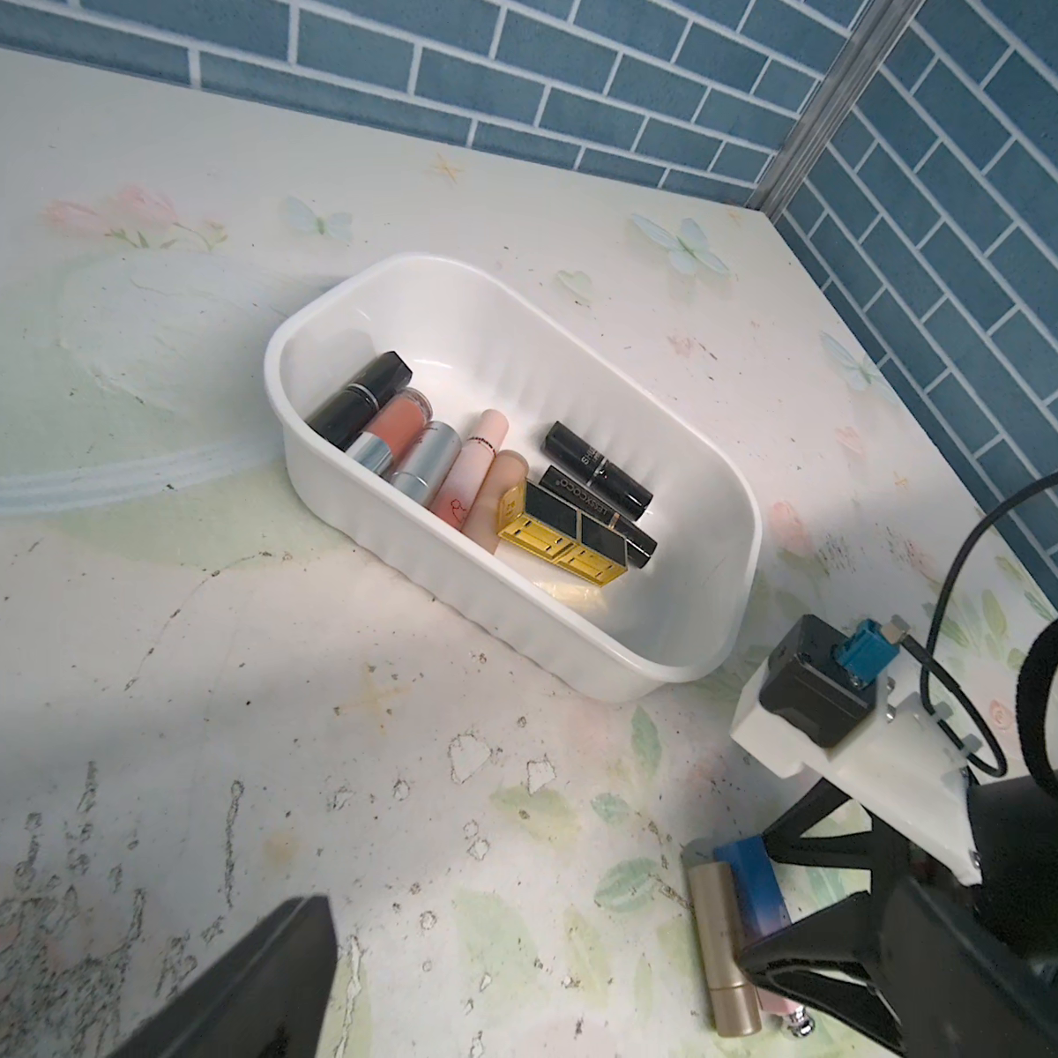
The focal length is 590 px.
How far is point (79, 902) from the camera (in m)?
0.194
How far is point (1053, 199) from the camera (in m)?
0.564
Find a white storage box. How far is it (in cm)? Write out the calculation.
Location: (682, 622)
Edge pixels: (434, 593), (596, 353)
Size in pixels = √((596 − 434)² + (593 − 353)²) = 290 px
Real size ≈ 16.5 cm
Distance = focal length × real size / size in pixels = 590 × 16.5 / 290 = 33.6 cm
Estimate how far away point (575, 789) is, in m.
0.287
